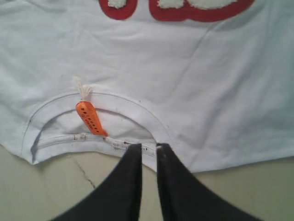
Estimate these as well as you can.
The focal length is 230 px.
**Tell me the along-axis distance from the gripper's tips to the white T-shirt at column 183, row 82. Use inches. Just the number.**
4.7

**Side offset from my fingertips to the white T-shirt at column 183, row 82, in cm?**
3.7 right

